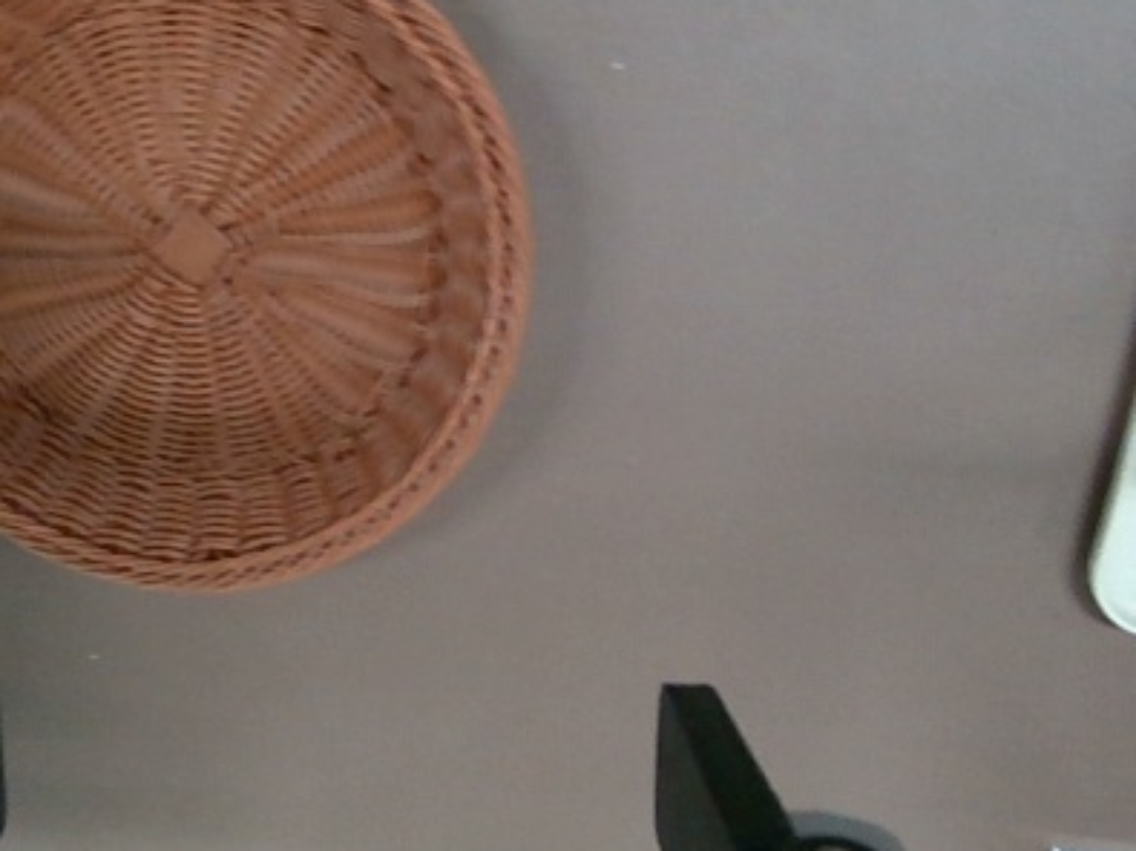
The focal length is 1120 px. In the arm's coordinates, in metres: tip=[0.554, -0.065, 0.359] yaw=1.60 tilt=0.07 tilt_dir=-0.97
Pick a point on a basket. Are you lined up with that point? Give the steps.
Basket: pixel (179, 208)
Spot straight below the gripper: (434, 310)
Error right in the image: about -0.113 m
Error up in the image: about 0.045 m
Image right, in the arm's axes = (cos(yaw), sin(yaw)) = (cos(1.60), sin(1.60)) = (-0.029, 1.000)
Image up, in the arm's axes = (-sin(yaw), cos(yaw)) = (-1.000, -0.029)
Move = error right * image right + error up * image up = -0.113 * (-0.029, 1.000) + 0.045 * (-1.000, -0.029) = (-0.042, -0.114) m
Goal = tip + move = (0.554, -0.065) + (-0.042, -0.114) = (0.512, -0.179) m
Length of the move = sqrt((-0.042)^2 + (-0.114)^2) = 0.121 m
Lined up (within 0.02 m)? 0.121 >= 0.02, so no
